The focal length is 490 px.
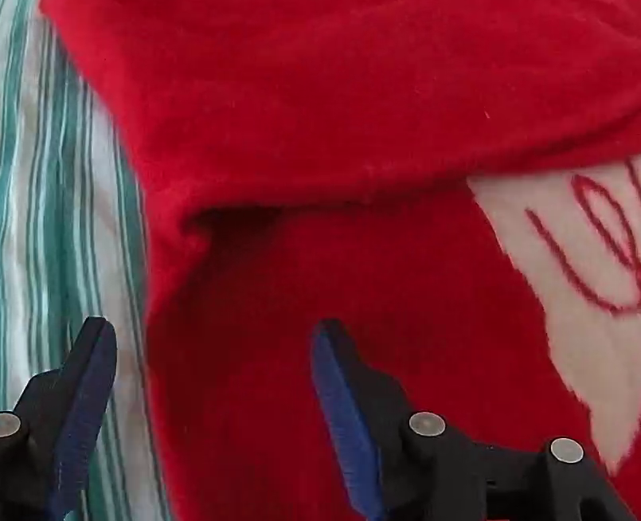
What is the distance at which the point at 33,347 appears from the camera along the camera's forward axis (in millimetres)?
122

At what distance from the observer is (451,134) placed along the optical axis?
0.161m

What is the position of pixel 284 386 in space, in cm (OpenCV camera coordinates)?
(-0.8, 3.3, 12.5)

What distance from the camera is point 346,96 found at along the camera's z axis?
0.165 m

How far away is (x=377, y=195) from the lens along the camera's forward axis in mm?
150

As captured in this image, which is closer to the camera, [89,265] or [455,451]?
[455,451]

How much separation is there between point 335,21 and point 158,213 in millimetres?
114

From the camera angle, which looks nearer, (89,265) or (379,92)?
(89,265)

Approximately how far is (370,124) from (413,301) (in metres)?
0.061

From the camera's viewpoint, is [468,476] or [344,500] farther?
[344,500]

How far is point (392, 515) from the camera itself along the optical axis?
0.072 meters

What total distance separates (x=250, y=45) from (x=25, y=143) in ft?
0.309

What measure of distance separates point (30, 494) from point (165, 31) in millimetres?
164

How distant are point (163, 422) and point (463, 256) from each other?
9.6 centimetres

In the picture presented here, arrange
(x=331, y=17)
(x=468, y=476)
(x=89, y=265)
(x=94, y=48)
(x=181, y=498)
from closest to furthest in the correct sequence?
(x=468, y=476), (x=181, y=498), (x=89, y=265), (x=94, y=48), (x=331, y=17)

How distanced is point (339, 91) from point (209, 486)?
13.2 cm

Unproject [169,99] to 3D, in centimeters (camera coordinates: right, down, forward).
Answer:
(-4.8, -5.3, 14.9)

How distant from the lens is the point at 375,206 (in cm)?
14.9

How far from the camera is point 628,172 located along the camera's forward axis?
0.567 ft

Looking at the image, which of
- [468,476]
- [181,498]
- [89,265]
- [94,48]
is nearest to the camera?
[468,476]

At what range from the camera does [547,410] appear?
0.127 m

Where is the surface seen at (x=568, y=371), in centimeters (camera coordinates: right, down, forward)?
(7.7, 3.5, 13.3)

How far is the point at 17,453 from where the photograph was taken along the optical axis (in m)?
0.066
